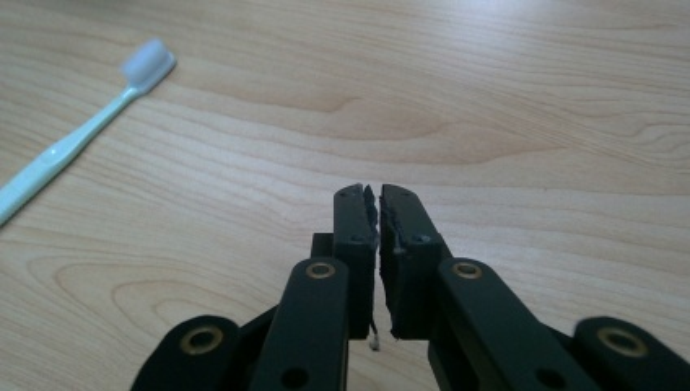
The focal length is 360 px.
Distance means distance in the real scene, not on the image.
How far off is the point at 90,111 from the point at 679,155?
0.304 m

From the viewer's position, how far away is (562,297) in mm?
153

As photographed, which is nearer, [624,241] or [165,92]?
[624,241]

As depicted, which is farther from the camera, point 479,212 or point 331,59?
point 331,59

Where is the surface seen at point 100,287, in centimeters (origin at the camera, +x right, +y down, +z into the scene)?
(-11.0, 4.1, 15.8)

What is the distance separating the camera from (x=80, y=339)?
150 mm

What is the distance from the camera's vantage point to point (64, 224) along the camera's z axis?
0.168 m

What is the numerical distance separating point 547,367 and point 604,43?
0.723 ft

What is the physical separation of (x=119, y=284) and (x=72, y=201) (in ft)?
0.168

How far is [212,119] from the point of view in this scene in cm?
18.5

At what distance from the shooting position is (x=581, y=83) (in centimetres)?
18.9

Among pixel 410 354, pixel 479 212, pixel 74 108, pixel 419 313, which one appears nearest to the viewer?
pixel 419 313

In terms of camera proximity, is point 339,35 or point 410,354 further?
point 339,35

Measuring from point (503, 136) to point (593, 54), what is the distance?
0.077 meters

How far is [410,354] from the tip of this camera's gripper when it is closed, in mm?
70

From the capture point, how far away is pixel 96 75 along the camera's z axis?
0.644 ft

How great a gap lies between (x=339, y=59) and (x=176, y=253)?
13.1 centimetres

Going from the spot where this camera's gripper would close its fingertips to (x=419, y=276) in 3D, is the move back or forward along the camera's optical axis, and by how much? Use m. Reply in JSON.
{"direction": "back", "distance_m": 0.037}

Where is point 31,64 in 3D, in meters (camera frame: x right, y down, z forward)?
(-0.178, -0.074, 0.200)

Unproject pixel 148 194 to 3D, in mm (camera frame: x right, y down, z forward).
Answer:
(-95, 0, 172)

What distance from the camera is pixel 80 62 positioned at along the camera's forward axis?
0.654 feet

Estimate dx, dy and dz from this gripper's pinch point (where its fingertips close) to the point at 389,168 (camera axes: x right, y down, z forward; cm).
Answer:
(1.3, -2.0, 6.2)

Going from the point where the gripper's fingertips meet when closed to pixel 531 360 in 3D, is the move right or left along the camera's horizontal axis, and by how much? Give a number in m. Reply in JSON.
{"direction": "right", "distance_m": 0.017}

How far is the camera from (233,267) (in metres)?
0.159

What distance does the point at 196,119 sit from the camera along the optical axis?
18.5 centimetres

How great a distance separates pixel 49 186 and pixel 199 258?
8.8cm

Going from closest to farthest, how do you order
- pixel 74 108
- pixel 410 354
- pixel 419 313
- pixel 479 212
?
1. pixel 419 313
2. pixel 410 354
3. pixel 479 212
4. pixel 74 108
